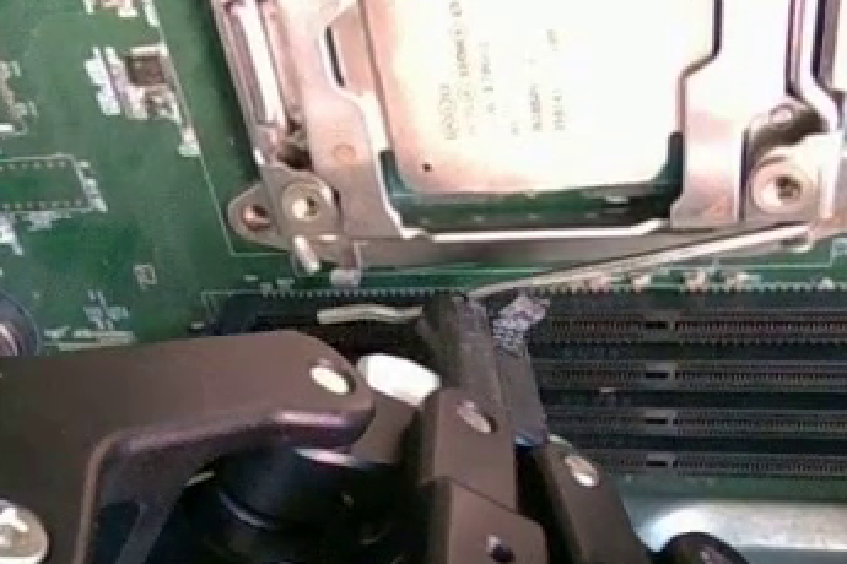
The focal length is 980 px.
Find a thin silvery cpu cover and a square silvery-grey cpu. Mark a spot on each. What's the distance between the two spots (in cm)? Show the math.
Thin silvery cpu cover: pixel (303, 47), depth ≈ 13.3 cm
Square silvery-grey cpu: pixel (531, 33), depth ≈ 12.4 cm
Difference in the image plane ≈ 3.0 cm
Depth difference = 13.3 − 12.4 = 0.9 cm
Distance = √(difference in the image plane² + depth difference²) = √(3.0² + 0.9²) = 3.1 cm
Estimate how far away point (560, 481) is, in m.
0.120
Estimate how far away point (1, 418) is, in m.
0.083
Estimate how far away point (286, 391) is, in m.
0.108
